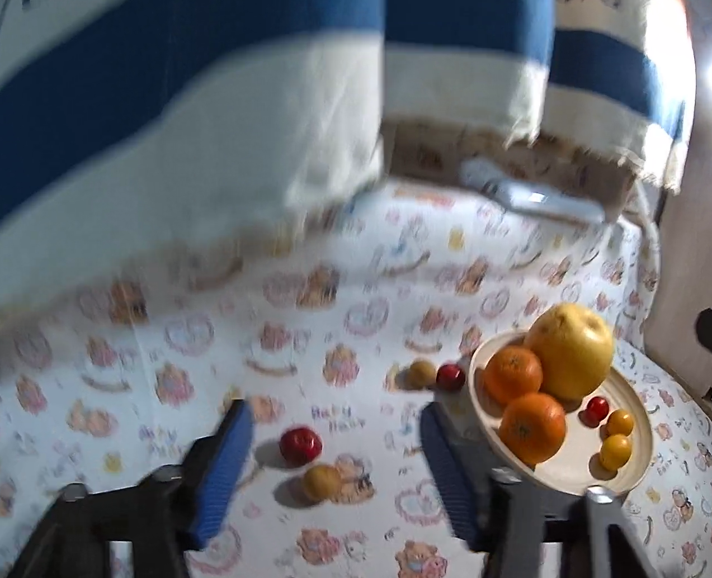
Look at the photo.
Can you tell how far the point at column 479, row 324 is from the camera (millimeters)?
About 314 millimeters.

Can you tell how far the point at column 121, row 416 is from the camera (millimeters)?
About 201 millimeters.

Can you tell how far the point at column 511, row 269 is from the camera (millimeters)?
About 292 millimeters.

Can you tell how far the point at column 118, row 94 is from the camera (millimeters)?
About 89 millimeters.

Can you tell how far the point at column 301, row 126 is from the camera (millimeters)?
About 82 millimeters.

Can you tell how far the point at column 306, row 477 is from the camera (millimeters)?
About 175 millimeters.

